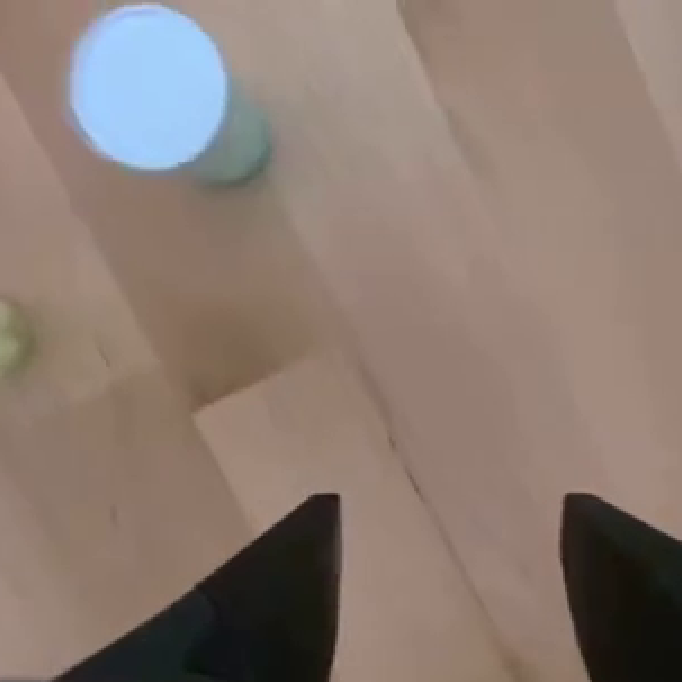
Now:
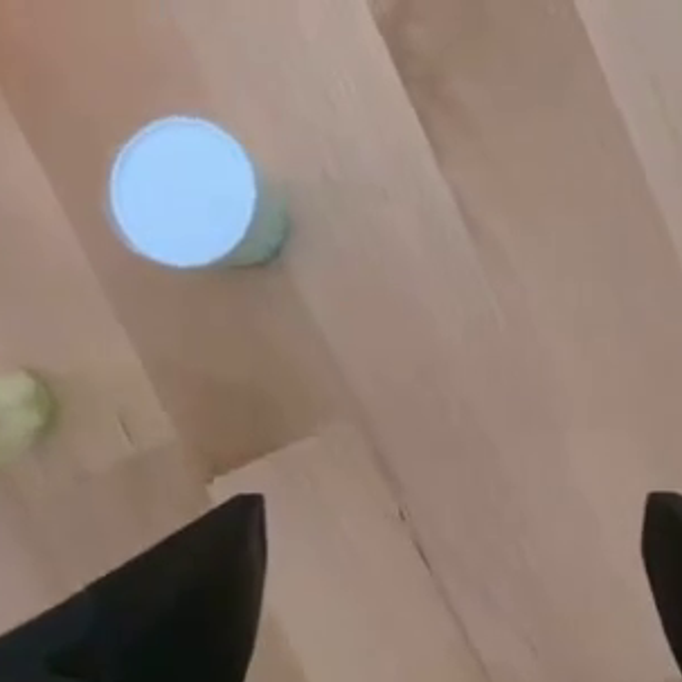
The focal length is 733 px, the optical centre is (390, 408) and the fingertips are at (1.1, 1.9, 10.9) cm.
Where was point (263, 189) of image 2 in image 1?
[237, 91]
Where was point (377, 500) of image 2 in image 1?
[367, 428]
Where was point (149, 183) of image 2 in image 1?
[112, 76]
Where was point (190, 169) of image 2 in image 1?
[157, 59]
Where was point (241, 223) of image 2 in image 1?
[213, 122]
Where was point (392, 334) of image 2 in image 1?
[382, 255]
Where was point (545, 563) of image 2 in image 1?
[541, 491]
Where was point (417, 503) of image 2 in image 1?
[410, 431]
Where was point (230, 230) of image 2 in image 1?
[200, 130]
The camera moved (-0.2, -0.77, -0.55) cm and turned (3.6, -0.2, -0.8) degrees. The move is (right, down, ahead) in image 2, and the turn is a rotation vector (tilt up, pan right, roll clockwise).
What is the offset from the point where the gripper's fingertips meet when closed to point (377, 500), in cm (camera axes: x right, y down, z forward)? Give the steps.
In image 1: (367, 428)
Lens distortion: small
With the camera's turn undone = (367, 428) rotated by (-3.6, 0.2, 0.8) degrees = (369, 474)
Disparity in y = 474 − 500 = -26 px
Pixels from centre = 474 − 408 = 66 px
Depth = (focal length × move down − pixels from centre × move ahead) / disparity = (733 × (-0.77) − 66 × (-0.55)) / (-26) = (-564.41 − (-36.3)) / (-26) = -528.11 / (-26) = 20.3 cm
Right of the camera = (x − centre x) × depth / focal length = (377 − 390) × 20.3 / 733 = -0.4 cm
Down from the camera = (y − centre y) × depth / focal length = (500 − 408) × 20.3 / 733 = 2.5 cm
From the fingertips = (right, down, depth) − fingertips = (-0.4, 2.5, 20.3) − (1.1, 1.9, 10.9) = (-1.5, 0.6, 9.4) cm
Is that point where the fingertips would close? no
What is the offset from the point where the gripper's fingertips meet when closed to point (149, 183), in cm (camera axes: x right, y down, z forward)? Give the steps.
In image 1: (112, 76)
Lens distortion: small
With the camera's turn undone = (112, 76) rotated by (-3.6, 0.2, 0.8) degrees = (126, 127)
Disparity in y = 127 − 183 = -56 px
Pixels from centre = 127 − 408 = -281 px
Depth = (focal length × move down − pixels from centre × move ahead) / disparity = (733 × (-0.77) − (-281) × (-0.55)) / (-56) = (-564.41 − 154.55) / (-56) = -718.96 / (-56) = 12.8 cm
Right of the camera = (x − centre x) × depth / focal length = (149 − 390) × 12.8 / 733 = -4.2 cm
Down from the camera = (y − centre y) × depth / focal length = (183 − 408) × 12.8 / 733 = -3.9 cm
From the fingertips = (right, down, depth) − fingertips = (-4.2, -3.9, 12.8) − (1.1, 1.9, 10.9) = (-5.3, -5.8, 1.9) cm
Is that point where the fingertips would close? no
